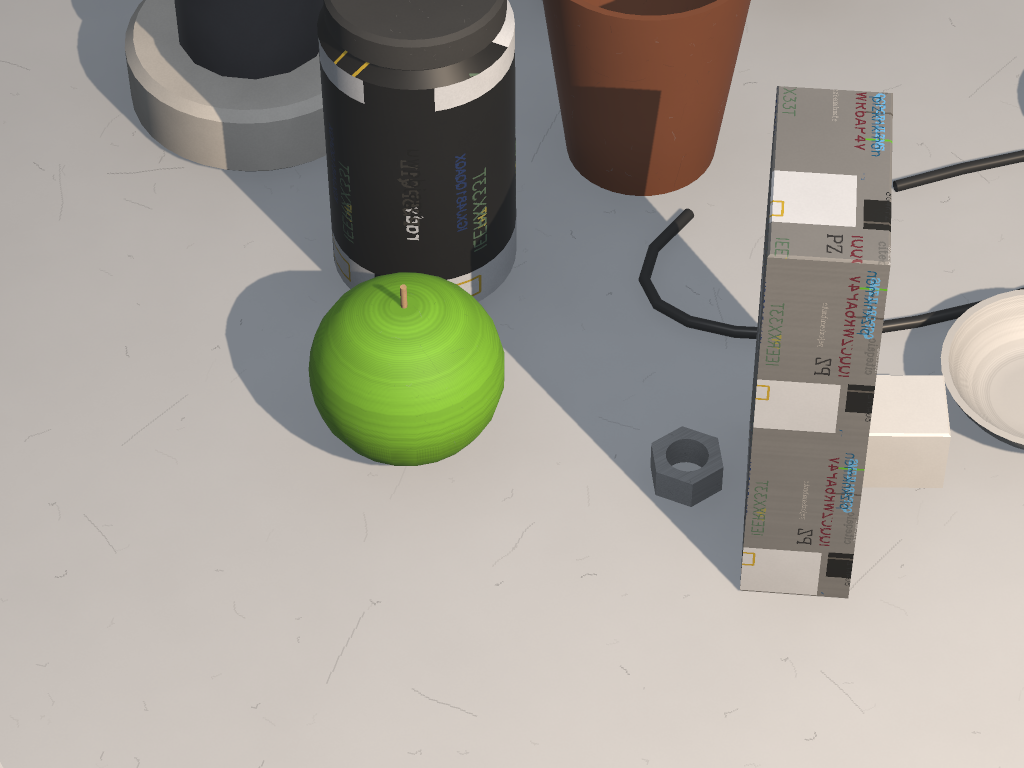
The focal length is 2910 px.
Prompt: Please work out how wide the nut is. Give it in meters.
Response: Approx. 0.027 meters.

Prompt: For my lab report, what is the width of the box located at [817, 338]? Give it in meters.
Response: Approx. 0.041 meters.

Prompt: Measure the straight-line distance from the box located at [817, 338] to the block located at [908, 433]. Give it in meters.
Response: Approx. 0.128 meters.

